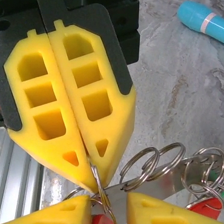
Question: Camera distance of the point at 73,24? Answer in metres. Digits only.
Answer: 0.095

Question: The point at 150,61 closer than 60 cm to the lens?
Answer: yes

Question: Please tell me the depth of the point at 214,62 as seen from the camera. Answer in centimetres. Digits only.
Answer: 40.6

